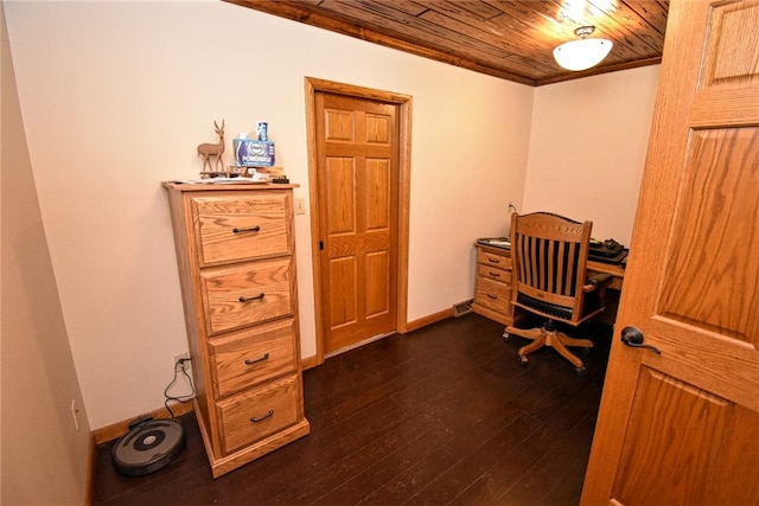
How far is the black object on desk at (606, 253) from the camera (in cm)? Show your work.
Edge pixels: (589, 247), (628, 254)
Physical size ≈ 29.5 cm
Size in pixels = sqrt((628 - 589)^2 + (254 - 247)^2) = 40 px
Focal length ≈ 340 px
Depth = focal length * physical size / size in pixels = 340 * 29.5 / 40 = 250.8 cm
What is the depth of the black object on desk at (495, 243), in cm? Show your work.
Edge pixels: (476, 240), (510, 246)
Physical size ≈ 34.3 cm
Size in pixels = sqrt((510 - 476)^2 + (246 - 240)^2) = 35 px
Depth = focal length * physical size / size in pixels = 340 * 34.3 / 35 = 333.2 cm
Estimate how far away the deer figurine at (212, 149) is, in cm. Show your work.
Edge pixels: (214, 120), (213, 171)
Physical size ≈ 26.2 cm
Size in pixels = sqrt((214 - 213)^2 + (171 - 120)^2) = 51 px
Depth = focal length * physical size / size in pixels = 340 * 26.2 / 51 = 174.7 cm
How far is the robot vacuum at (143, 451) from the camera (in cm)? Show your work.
Edge pixels: (113, 447), (183, 447)
Physical size ≈ 35.6 cm
Size in pixels = 183 - 113 = 70 px
Depth = focal length * physical size / size in pixels = 340 * 35.6 / 70 = 172.9 cm
